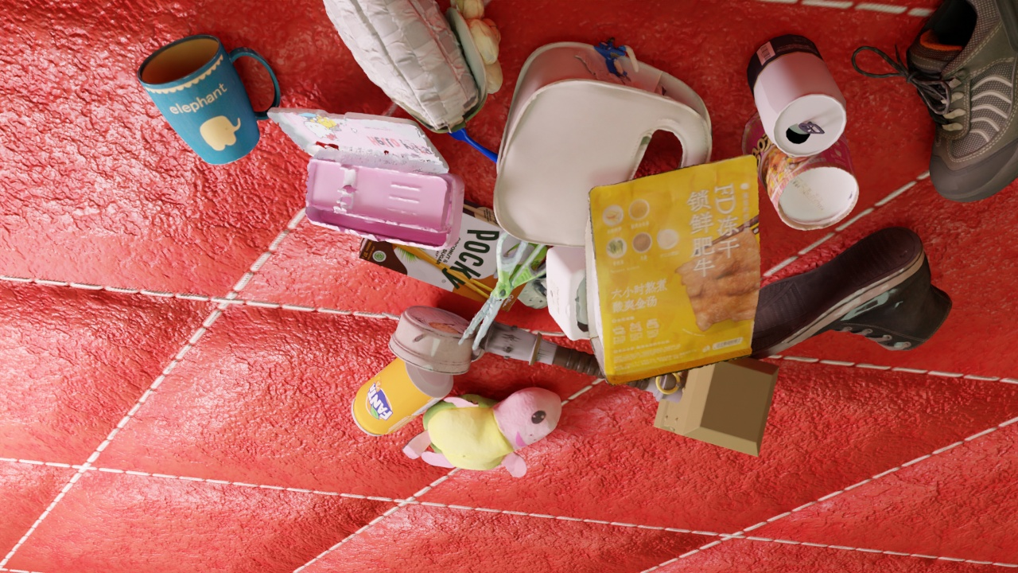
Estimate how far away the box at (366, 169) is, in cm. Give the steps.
Edge pixels: (269, 110), (456, 241)
Real size ≈ 22.4 cm
Size in the image = √((456 - 269)² + (241 - 110)²) = 228 px
Focal length ≈ 730 px
Depth = focal length · real size / size in the image = 730 · 22.4 / 228 = 71.7 cm
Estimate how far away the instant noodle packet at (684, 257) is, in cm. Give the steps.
Edge pixels: (677, 169), (675, 372)
Real size ≈ 20.3 cm
Size in the image = √((677 - 675)² + (372 - 169)²) = 203 px
Depth = focal length · real size / size in the image = 730 · 20.3 / 203 = 73.0 cm
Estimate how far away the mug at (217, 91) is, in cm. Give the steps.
Edge pixels: (164, 45), (251, 150)
Real size ≈ 13.2 cm
Size in the image = √((251 - 164)² + (150 - 45)²) = 136 px
Depth = focal length · real size / size in the image = 730 · 13.2 / 136 = 70.9 cm
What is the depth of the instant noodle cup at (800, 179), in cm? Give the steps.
Edge pixels: (742, 151), (849, 151)
Real size ≈ 10.0 cm
Size in the image = 849 - 742 = 107 px
Depth = focal length · real size / size in the image = 730 · 10.0 / 107 = 68.2 cm
